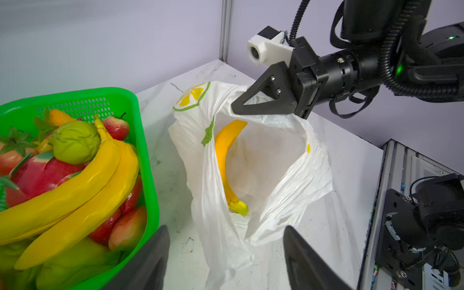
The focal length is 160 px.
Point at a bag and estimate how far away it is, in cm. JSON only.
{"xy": [279, 183], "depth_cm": 16.7}
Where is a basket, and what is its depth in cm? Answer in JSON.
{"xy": [107, 102], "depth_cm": 39.2}
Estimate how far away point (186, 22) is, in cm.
57.1
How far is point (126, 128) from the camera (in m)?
0.391
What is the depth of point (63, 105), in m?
0.358
